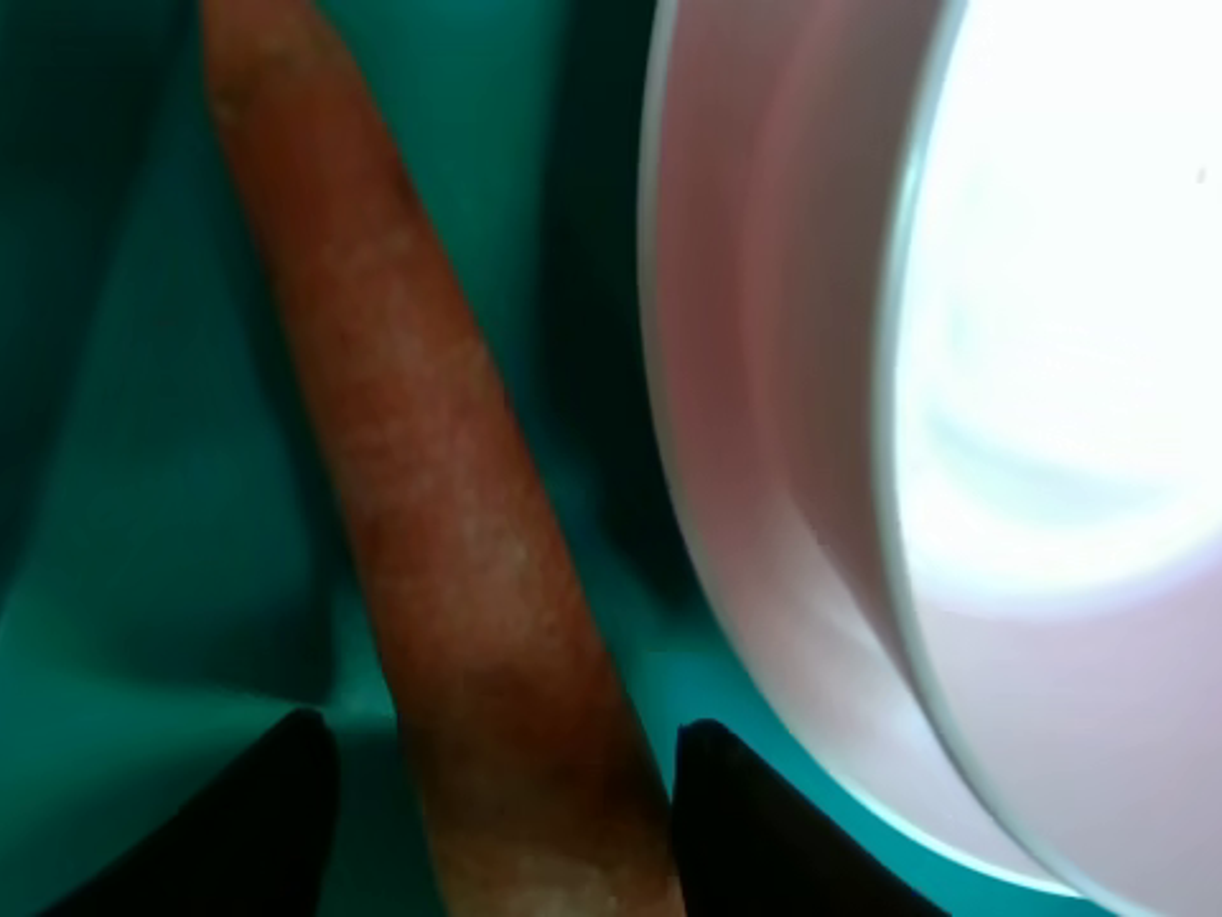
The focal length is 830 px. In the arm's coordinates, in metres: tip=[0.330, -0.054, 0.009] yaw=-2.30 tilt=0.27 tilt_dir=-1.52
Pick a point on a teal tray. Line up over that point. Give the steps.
Teal tray: pixel (64, 602)
Going straight down, the gripper lands at: (498, 753)
Gap right in the image ≈ -0.049 m
Gap up in the image ≈ 0.016 m
Image right, in the arm's axes = (cos(yaw), sin(yaw)) = (cos(-2.30), sin(-2.30)) = (-0.666, -0.746)
Image up, in the arm's axes = (-sin(yaw), cos(yaw)) = (0.746, -0.666)
Move = gap right * image right + gap up * image up = -0.049 * (-0.666, -0.746) + 0.016 * (0.746, -0.666) = (0.045, 0.026) m
Goal = tip + move = (0.330, -0.054) + (0.045, 0.026) = (0.375, -0.028) m
Length of the move = sqrt(0.045^2 + 0.026^2) = 0.052 m
Already lined up (within 0.02 m)? 0.052 >= 0.02, so no
